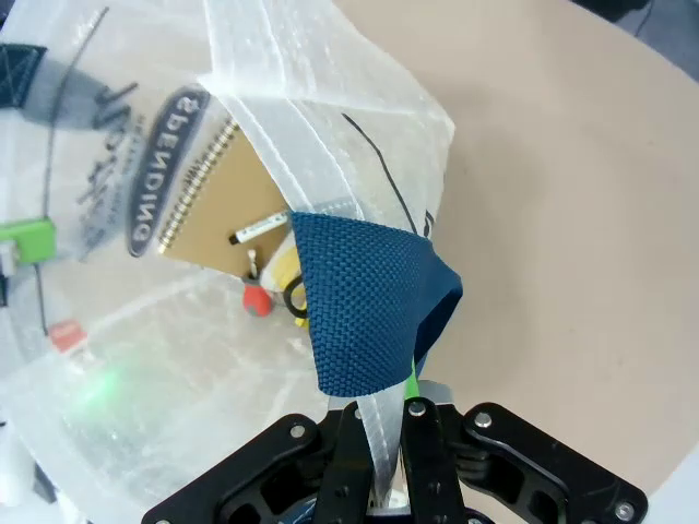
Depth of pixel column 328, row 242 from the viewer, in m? 0.090 m
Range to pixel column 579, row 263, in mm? 349 mm
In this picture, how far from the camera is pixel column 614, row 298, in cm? 34.8 cm
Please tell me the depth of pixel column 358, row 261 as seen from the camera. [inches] 3.6 in
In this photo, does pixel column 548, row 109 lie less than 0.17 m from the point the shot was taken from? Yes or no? No
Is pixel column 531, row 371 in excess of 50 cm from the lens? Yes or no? No
